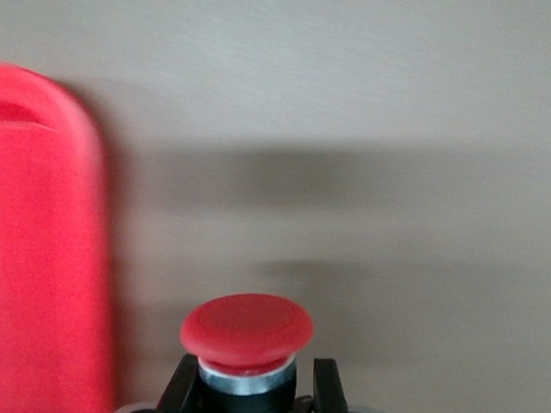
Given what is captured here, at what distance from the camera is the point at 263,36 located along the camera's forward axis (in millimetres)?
212

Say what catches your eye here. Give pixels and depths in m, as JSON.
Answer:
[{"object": "red button", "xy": [248, 337], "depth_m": 0.138}]

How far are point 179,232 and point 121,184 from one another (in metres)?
0.035

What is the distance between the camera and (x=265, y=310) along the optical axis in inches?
6.04

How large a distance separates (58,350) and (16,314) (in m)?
0.027

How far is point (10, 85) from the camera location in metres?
0.192

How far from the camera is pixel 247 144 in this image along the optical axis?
221 millimetres

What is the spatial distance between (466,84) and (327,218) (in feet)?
0.289

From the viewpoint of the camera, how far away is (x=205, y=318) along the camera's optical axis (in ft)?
0.481

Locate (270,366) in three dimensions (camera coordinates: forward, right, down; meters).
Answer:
(0.137, -0.001, 0.046)

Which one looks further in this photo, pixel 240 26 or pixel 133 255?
pixel 133 255

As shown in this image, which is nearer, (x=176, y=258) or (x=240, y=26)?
(x=240, y=26)

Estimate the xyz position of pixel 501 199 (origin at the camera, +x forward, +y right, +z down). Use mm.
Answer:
(223, 107, -4)

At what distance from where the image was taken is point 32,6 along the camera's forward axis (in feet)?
0.693

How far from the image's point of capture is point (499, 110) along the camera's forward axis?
21.5 cm

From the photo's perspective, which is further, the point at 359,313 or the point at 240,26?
the point at 359,313

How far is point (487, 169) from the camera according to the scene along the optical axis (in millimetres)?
220

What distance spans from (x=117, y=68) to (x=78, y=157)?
0.046 metres
